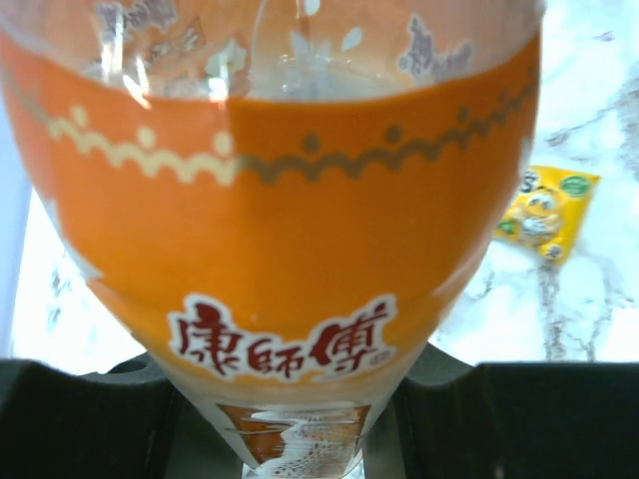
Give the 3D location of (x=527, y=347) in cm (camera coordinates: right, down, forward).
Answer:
(14.0, 7.1, 26.5)

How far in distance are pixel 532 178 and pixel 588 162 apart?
4.3 centimetres

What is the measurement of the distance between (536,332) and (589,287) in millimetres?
44

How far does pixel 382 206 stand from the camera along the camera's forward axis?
45 millimetres

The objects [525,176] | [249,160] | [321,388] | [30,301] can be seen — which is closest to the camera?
[249,160]

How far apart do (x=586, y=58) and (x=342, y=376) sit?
0.977 ft

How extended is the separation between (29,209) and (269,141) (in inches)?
23.80

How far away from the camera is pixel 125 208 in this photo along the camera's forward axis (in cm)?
4.4

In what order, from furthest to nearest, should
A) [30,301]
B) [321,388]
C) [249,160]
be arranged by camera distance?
[30,301]
[321,388]
[249,160]

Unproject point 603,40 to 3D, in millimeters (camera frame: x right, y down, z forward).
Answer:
(184, -133, 253)

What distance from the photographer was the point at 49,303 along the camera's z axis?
48.3cm

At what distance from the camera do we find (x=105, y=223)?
0.046m

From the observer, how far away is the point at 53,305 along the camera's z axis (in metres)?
0.479

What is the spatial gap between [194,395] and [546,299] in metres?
0.261

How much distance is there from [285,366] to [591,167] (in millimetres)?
276

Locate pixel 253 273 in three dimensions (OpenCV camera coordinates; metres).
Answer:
(-0.008, 0.003, 0.046)

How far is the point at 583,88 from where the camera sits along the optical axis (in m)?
0.256

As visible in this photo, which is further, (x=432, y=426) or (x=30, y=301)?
(x=30, y=301)

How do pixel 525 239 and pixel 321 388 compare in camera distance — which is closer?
pixel 321 388

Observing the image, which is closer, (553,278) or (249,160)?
(249,160)

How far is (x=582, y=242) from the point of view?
0.254 m

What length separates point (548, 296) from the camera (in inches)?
10.26

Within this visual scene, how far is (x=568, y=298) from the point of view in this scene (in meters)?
0.256
